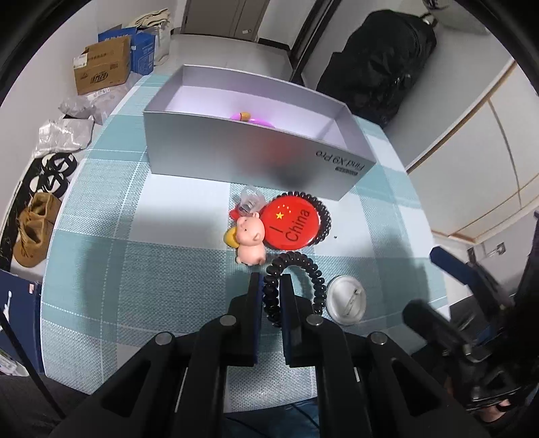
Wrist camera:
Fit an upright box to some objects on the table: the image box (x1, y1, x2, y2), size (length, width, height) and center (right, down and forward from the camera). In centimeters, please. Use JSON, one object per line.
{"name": "silver box", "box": [144, 65, 376, 200], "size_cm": [18.6, 10.6, 6.1], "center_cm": [-0.6, -8.7, 17.6]}
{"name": "pink pig figurine", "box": [235, 213, 266, 266], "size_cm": [3.1, 1.8, 1.9], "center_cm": [-1.4, 1.6, 14.1]}

